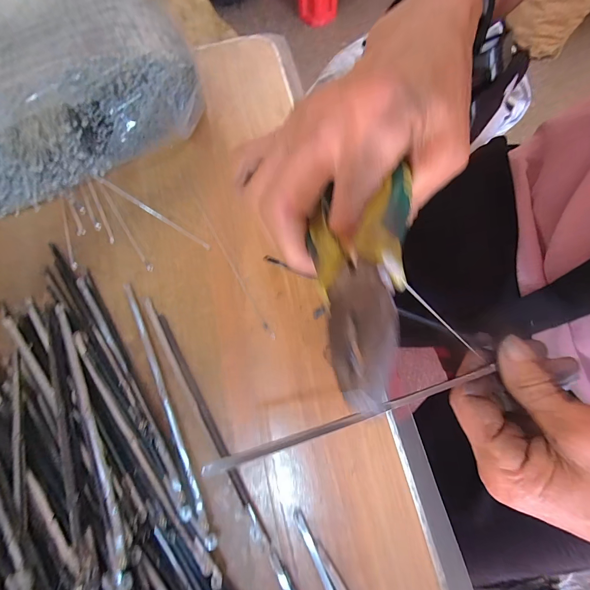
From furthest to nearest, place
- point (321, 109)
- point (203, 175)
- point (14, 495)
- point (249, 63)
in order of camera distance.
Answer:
1. point (249, 63)
2. point (203, 175)
3. point (14, 495)
4. point (321, 109)

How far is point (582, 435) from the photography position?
13.5 centimetres

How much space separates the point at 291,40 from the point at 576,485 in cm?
150.4

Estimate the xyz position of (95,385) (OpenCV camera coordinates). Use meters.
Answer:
(-0.142, 0.064, 0.214)

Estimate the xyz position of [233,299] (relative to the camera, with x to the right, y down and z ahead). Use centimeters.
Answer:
(-4.8, 0.3, 23.4)

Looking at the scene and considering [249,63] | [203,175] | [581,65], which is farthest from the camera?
[581,65]

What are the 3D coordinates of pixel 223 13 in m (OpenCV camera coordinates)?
(-0.294, -1.161, 1.243)

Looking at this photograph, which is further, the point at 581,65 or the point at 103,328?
the point at 581,65

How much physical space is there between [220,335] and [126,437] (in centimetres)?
9.0

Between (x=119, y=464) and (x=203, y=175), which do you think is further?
(x=203, y=175)

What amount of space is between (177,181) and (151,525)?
0.833 ft

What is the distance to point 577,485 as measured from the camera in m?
0.133

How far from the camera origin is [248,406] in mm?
209

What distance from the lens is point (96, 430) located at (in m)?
0.202

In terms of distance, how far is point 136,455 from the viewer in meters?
0.196

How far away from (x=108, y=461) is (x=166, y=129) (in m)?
0.266

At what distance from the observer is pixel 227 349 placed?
22.3cm

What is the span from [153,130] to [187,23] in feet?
0.557

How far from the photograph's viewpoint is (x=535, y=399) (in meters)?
0.157

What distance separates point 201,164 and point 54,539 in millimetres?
279

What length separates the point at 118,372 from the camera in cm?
21.3

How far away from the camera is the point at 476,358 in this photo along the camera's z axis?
7.08 inches
